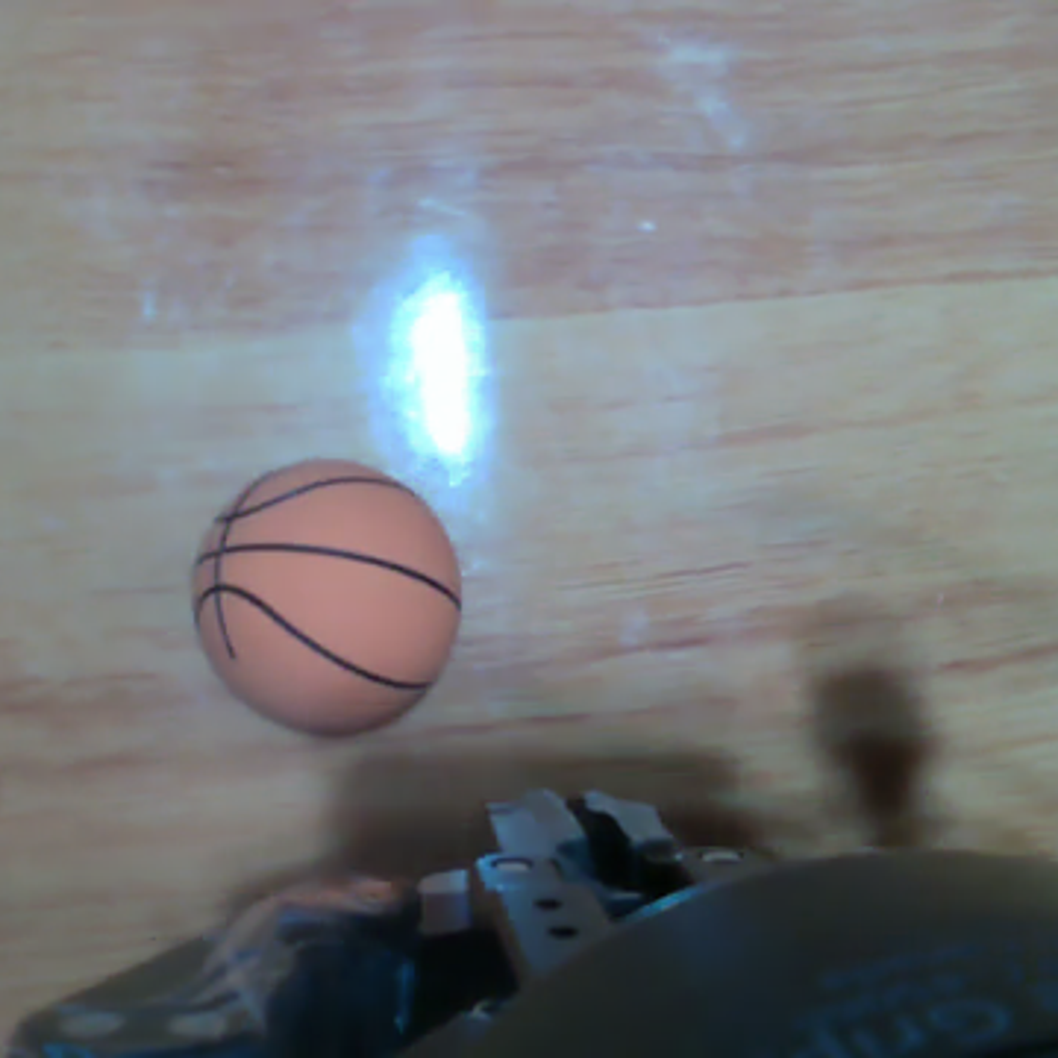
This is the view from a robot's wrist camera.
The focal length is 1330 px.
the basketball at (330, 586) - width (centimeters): 5.7
